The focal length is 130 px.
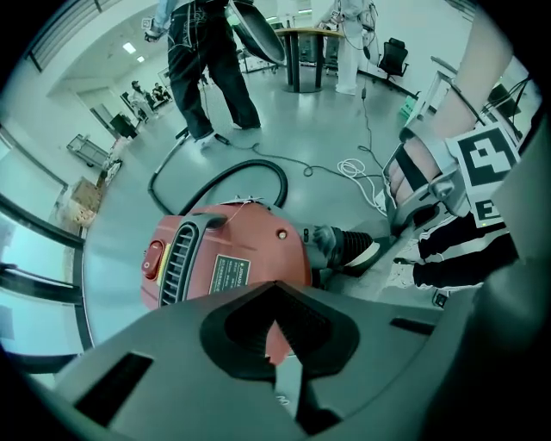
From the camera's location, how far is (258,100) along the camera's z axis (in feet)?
3.795

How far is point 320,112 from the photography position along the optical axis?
0.933m

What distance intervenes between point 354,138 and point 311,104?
61.6 cm

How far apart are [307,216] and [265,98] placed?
148.1 cm

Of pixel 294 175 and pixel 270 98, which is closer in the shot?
pixel 294 175

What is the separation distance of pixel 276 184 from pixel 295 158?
0.750 ft

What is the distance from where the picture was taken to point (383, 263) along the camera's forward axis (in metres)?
0.415

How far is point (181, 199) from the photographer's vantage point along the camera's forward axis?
74.5 centimetres

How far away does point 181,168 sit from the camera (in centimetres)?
87.3

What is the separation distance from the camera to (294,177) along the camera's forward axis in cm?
69.9

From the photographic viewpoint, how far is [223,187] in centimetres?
74.0

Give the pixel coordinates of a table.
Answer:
(310, 48)

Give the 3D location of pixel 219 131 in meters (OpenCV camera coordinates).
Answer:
(-0.495, -0.799, 0.996)

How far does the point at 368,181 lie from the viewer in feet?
2.062

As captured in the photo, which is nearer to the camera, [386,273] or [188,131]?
[386,273]

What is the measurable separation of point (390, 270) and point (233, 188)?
33.49 inches

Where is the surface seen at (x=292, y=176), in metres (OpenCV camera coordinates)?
(0.097, -0.243, 0.703)

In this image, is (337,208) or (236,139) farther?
(236,139)
